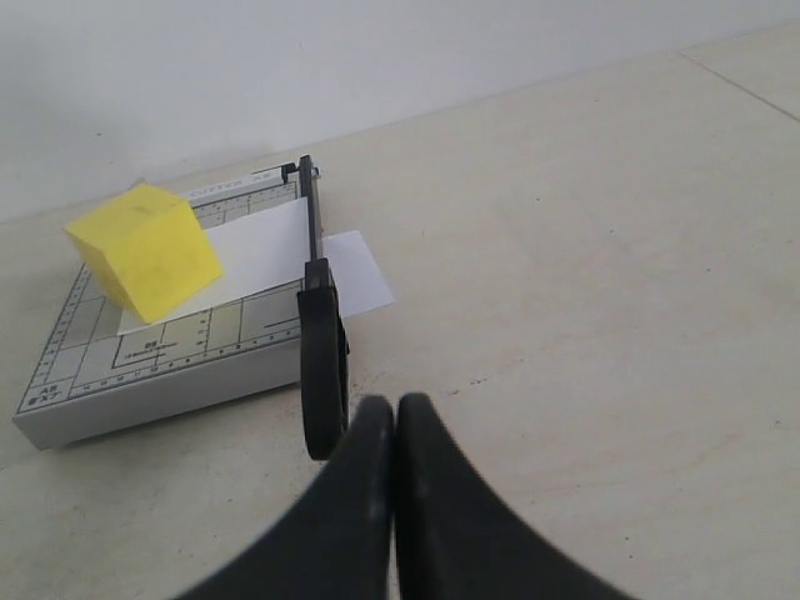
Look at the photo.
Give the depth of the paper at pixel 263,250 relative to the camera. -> 0.444 meters.
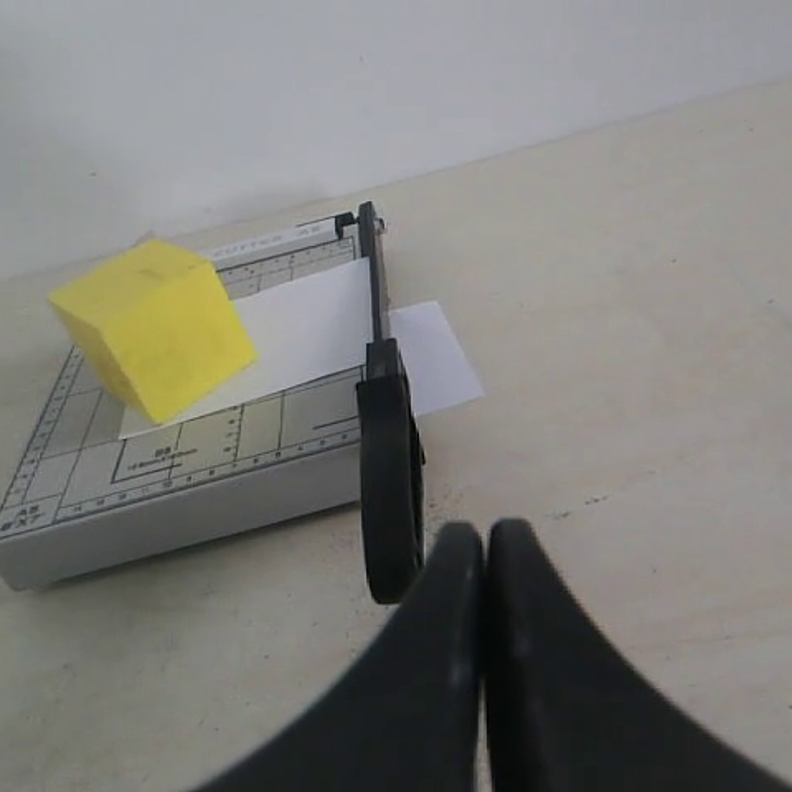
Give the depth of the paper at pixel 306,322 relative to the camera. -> 0.449 meters.
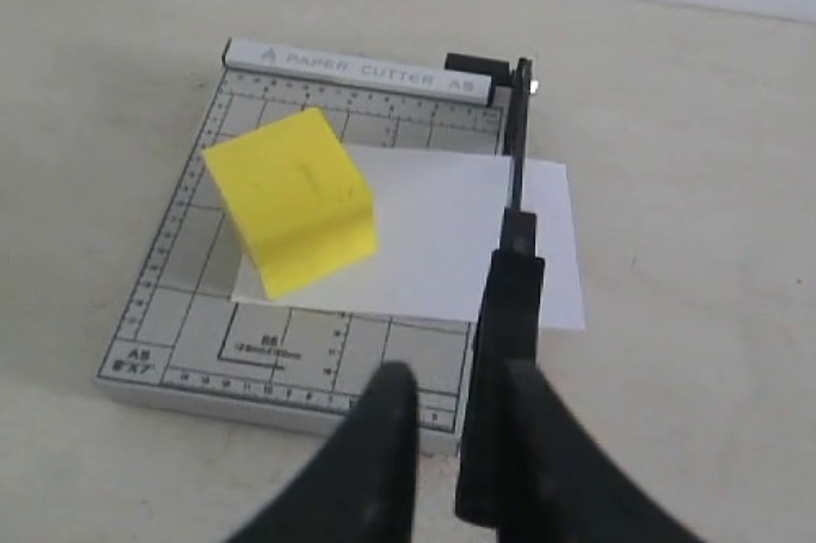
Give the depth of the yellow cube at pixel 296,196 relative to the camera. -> 0.376 meters.
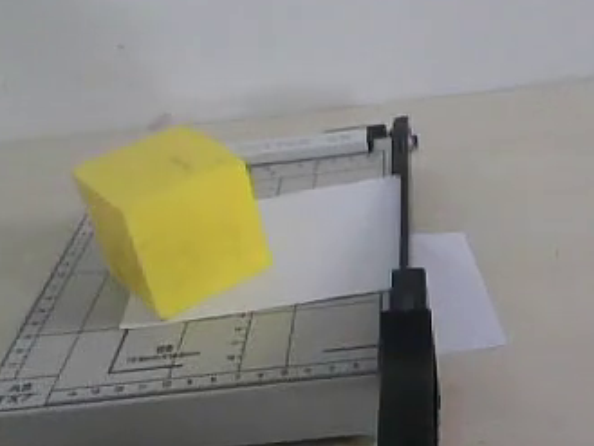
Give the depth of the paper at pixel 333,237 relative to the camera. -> 0.454 meters.
